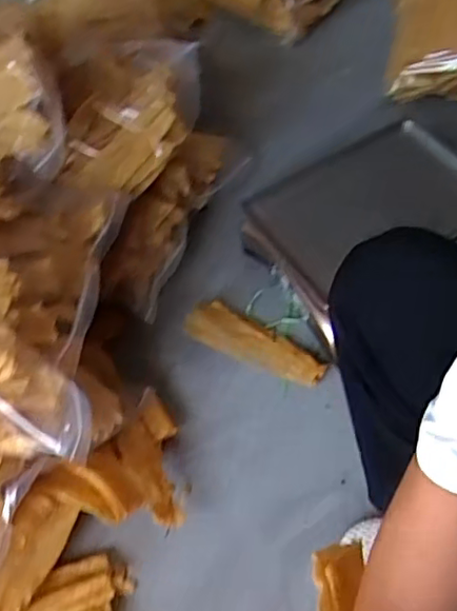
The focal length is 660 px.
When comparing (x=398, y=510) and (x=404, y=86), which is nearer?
(x=398, y=510)

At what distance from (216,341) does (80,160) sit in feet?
1.031

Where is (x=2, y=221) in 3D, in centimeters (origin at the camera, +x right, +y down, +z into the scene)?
(-26.2, -9.7, 78.5)

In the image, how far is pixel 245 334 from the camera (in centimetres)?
97.5

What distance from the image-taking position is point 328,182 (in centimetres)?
102.1

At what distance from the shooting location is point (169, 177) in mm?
1028

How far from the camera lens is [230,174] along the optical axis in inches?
41.97

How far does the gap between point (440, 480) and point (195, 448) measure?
0.541 metres

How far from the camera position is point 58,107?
81.2cm

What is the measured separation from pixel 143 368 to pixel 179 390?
0.213 feet

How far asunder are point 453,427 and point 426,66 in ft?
3.012

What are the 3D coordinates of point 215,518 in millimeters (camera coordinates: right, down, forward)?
(-17, 276, 842)

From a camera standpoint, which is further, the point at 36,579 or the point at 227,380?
the point at 227,380

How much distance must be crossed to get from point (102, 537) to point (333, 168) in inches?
24.64

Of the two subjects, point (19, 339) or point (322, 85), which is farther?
point (322, 85)

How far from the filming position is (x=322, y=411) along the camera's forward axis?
0.902m

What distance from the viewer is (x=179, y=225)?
3.342 ft

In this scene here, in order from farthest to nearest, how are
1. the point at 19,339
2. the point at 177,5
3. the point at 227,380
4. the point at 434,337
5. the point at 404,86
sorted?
the point at 177,5 > the point at 404,86 > the point at 227,380 > the point at 19,339 > the point at 434,337

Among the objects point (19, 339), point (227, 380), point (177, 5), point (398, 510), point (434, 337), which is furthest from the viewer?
point (177, 5)

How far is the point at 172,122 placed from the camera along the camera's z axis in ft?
3.110

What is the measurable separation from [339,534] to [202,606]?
19.0 cm

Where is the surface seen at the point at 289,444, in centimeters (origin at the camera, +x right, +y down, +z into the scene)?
(8.2, 18.8, 88.2)

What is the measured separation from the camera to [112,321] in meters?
0.965
